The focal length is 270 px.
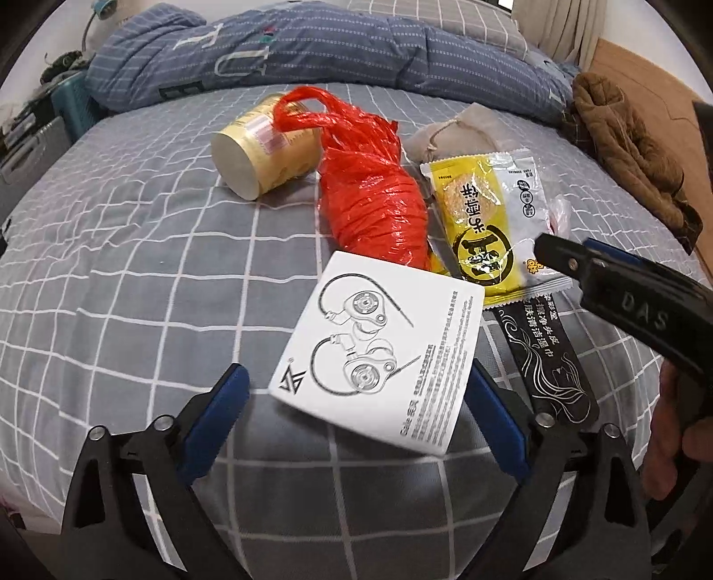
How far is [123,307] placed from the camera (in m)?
0.133

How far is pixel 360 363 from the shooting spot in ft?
0.317

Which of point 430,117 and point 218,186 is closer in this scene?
point 218,186

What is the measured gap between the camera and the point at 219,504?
0.085 metres

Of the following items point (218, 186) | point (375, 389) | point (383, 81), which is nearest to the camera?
point (375, 389)

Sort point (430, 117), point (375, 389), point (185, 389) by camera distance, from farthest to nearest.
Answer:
point (430, 117)
point (185, 389)
point (375, 389)

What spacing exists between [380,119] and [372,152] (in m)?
0.046

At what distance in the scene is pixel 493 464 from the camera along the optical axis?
0.102 metres

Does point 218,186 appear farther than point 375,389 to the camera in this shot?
Yes

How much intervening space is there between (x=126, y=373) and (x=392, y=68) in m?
0.755

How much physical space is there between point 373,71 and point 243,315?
678 mm

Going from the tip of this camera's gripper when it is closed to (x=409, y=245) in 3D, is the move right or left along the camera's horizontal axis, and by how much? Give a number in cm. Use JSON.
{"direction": "right", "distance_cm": 3.0}

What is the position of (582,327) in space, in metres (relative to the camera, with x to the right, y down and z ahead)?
(0.177, 0.026, 0.157)

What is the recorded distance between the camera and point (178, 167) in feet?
0.797

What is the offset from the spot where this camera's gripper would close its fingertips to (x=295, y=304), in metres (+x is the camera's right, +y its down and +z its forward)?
(-0.034, -0.028, 0.028)

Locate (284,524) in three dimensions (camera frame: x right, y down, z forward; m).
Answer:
(-0.030, 0.100, 0.084)

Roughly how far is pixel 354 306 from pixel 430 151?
0.154m

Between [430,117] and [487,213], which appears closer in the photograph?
[487,213]

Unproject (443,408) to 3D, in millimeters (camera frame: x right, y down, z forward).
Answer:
(31, 39, 84)

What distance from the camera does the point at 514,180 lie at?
158 mm

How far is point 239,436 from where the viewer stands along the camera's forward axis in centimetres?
10.8

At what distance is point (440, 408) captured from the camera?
0.084 meters

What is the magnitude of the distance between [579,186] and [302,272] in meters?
0.493

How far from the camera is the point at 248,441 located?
107 mm

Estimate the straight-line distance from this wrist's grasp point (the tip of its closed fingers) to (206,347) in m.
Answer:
0.081

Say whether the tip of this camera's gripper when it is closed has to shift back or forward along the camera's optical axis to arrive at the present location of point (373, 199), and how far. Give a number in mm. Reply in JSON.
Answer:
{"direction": "forward", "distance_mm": 21}

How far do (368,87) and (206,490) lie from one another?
0.763 m
